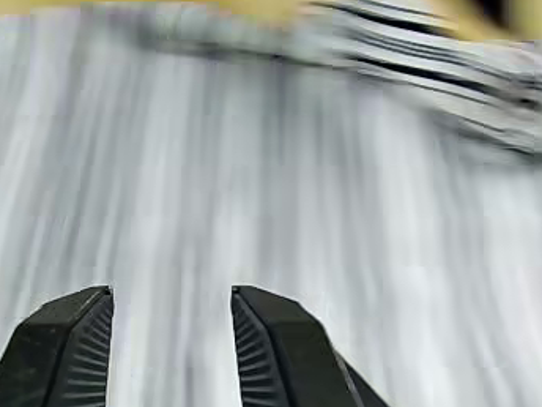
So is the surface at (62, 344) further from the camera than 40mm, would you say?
Yep
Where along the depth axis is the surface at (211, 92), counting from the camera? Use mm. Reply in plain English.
The range from the camera to the surface at (211, 92) is 238mm.
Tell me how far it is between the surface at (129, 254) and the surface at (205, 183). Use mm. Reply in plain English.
The Euclidean distance from the surface at (129, 254) to the surface at (205, 183) measures 46mm.
